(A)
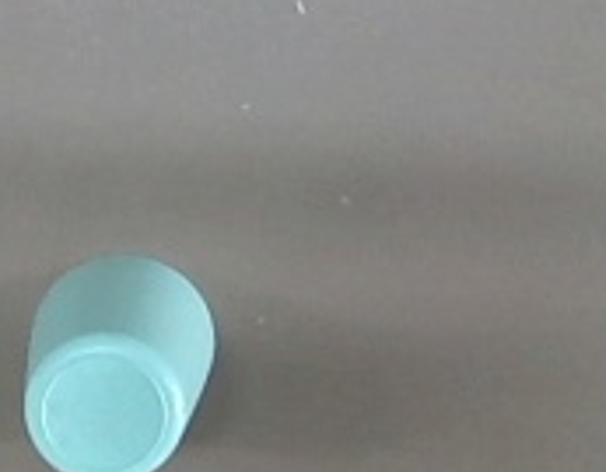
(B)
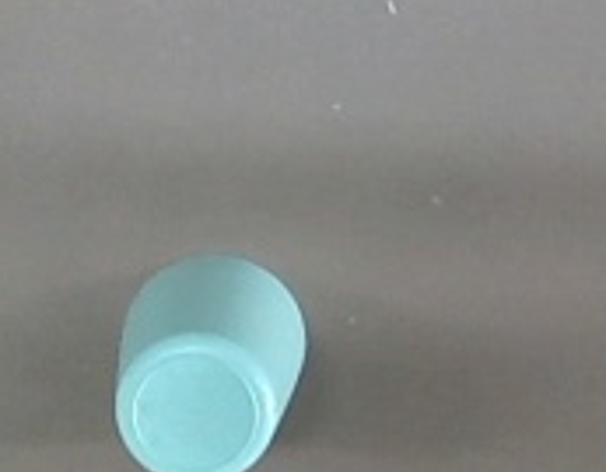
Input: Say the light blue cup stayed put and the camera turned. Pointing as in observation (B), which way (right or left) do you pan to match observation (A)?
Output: right
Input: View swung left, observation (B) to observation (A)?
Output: no
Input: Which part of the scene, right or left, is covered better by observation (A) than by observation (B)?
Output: right
